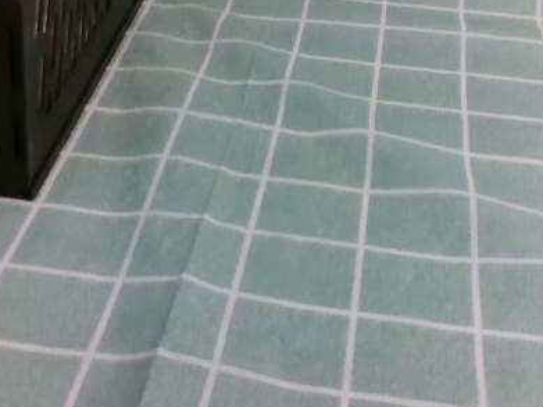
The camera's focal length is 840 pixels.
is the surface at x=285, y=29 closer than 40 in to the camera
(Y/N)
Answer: Y
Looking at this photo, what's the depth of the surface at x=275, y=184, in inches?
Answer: Its depth is about 15.3 in.
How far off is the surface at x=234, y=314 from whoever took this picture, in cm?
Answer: 32.5 cm, roughly.
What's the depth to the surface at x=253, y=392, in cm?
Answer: Maybe 29.7 cm.
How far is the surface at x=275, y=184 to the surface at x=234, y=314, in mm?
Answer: My estimate is 85 mm.
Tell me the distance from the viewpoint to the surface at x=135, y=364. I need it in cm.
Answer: Approximately 30.3 cm.
